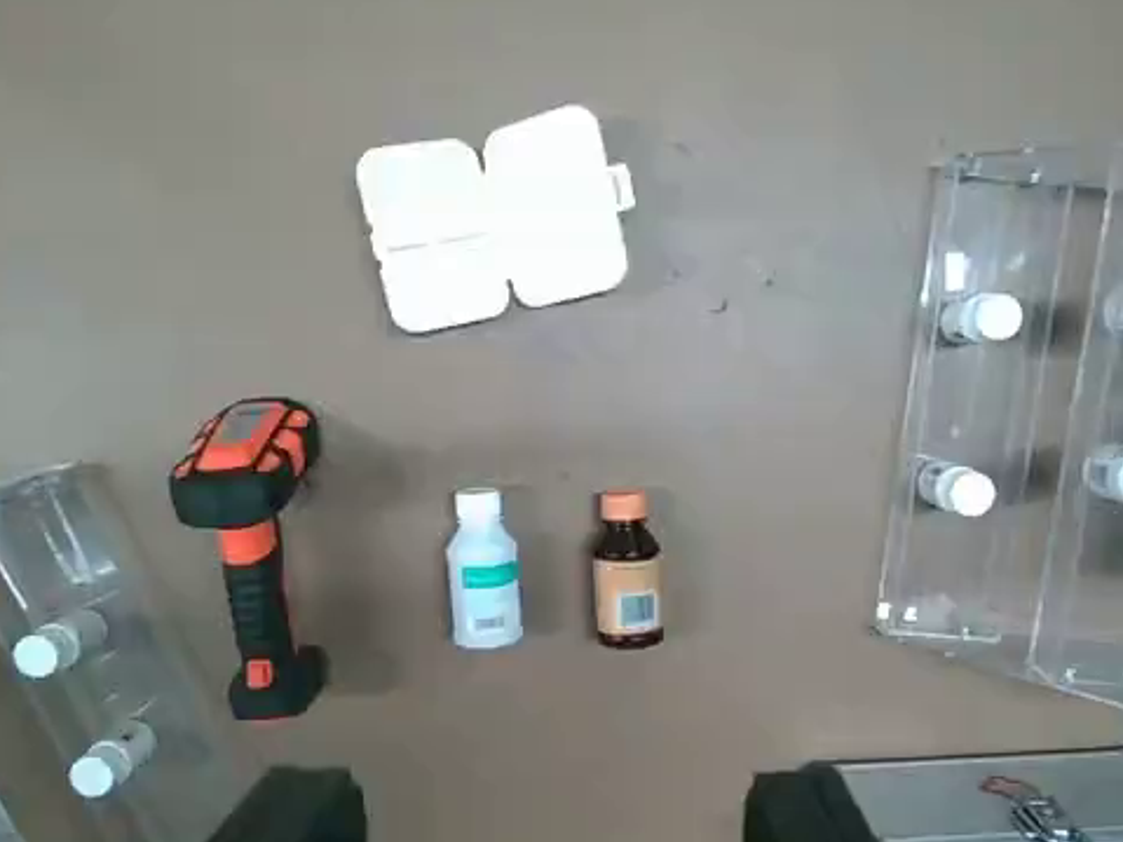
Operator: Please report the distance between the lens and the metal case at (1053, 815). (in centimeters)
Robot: About 55.1 centimeters.
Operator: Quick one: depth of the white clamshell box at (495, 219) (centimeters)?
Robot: That's 55.6 centimeters.
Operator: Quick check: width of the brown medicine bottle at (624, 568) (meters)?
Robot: I'd put it at 0.043 meters.
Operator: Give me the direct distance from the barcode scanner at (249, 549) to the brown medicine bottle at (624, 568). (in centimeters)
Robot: 22.3 centimeters
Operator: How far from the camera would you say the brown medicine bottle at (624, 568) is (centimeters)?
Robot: Approximately 57.5 centimeters.
